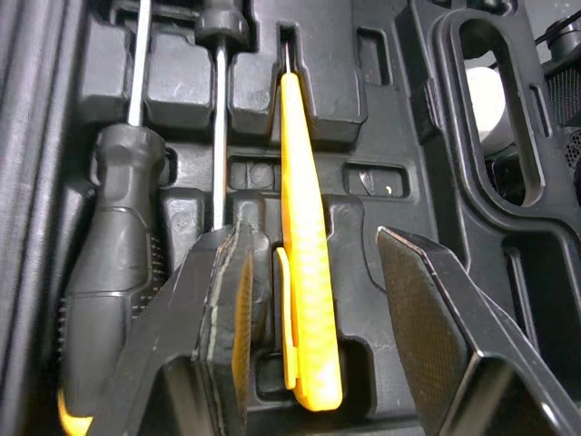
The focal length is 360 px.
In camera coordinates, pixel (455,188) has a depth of 0.144m.
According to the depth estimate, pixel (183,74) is 0.127m from the camera.
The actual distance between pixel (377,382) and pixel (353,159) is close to 0.085m.
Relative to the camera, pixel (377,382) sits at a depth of 0.116m.
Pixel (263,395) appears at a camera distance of 0.113m.
